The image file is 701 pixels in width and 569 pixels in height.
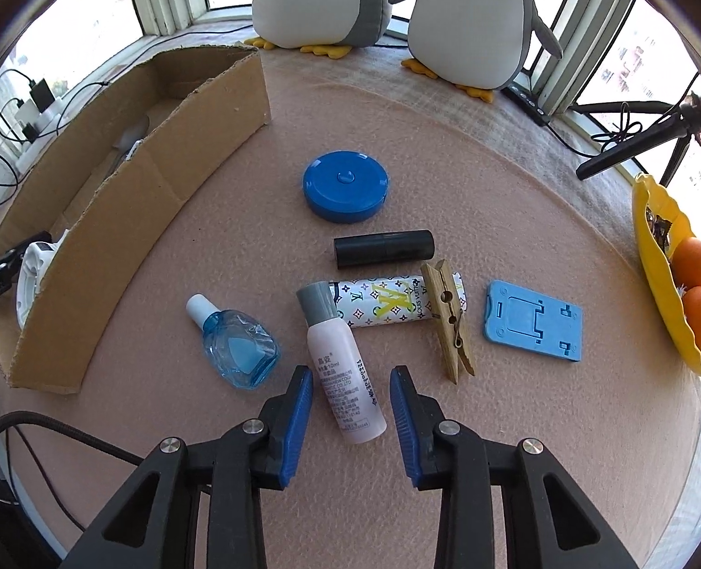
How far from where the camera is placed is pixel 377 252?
5.51 inches

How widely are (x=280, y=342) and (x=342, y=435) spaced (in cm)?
5.4

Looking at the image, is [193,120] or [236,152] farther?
[236,152]

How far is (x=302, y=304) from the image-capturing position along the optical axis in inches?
4.80

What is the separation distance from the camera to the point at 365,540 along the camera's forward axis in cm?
10.0

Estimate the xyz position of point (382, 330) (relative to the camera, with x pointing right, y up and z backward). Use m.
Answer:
(0.016, -0.023, -0.140)

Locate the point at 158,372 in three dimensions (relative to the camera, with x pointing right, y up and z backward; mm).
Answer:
(-106, -47, -124)

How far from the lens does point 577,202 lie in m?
0.19

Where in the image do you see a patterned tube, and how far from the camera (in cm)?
(386, 303), 13.4 cm

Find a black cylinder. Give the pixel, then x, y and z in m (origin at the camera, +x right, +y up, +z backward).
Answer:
(383, 248), at (0.017, 0.018, -0.140)

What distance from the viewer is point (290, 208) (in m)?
0.16

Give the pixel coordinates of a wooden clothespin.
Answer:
[449, 321]

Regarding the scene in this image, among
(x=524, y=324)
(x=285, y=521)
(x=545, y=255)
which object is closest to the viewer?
(x=285, y=521)

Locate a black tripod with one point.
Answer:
(634, 141)

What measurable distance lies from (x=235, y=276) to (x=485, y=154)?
20.4 cm

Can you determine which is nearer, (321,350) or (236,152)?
(321,350)

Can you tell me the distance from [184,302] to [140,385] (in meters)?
0.06

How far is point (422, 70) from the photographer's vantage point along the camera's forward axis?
0.23 m

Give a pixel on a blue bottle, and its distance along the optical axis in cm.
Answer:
[237,344], 11.9 cm

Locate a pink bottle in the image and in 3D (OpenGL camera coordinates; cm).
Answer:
(344,376), at (-0.3, -3.7, -11.0)

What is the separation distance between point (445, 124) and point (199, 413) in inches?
10.48

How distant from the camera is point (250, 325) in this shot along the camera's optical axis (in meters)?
0.12

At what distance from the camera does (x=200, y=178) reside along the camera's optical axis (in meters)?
0.16
